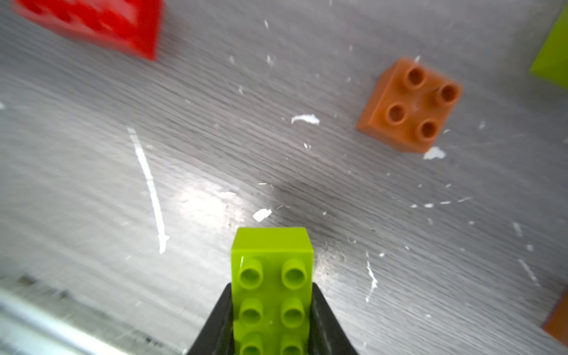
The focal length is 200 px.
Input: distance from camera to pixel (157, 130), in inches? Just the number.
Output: 4.9
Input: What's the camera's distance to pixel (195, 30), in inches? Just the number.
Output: 4.5
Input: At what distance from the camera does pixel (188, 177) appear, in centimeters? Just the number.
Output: 12.7
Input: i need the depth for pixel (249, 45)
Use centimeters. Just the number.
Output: 11.3
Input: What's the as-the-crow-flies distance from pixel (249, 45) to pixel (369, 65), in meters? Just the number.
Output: 0.068
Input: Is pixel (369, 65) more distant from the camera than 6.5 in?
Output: no
